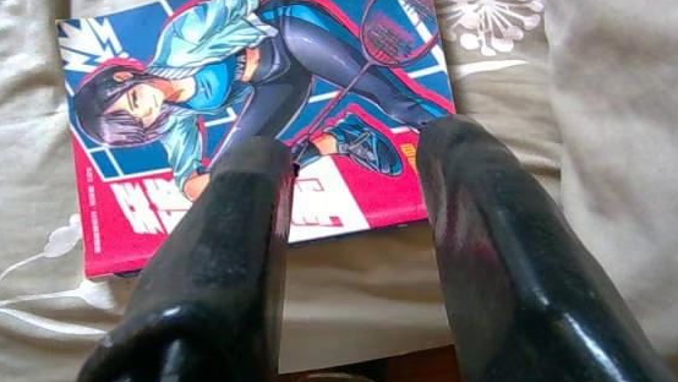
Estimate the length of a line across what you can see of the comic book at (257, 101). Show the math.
Physical span ≈ 20.1 cm
Edges: (72, 135), (444, 68)
Apparent span = √((444 − 72)² + (135 − 68)²) = 378 px
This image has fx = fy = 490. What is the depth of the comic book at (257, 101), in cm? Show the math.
Depth = focal length × physical span / apparent span = 490 × 20.1 / 378 = 26.1 cm
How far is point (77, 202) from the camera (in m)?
0.274
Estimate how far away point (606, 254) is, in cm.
19.5
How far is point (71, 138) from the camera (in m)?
0.279
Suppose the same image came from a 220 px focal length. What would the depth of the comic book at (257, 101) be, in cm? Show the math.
Depth = focal length × physical span / apparent span = 220 × 20.1 / 378 = 11.7 cm
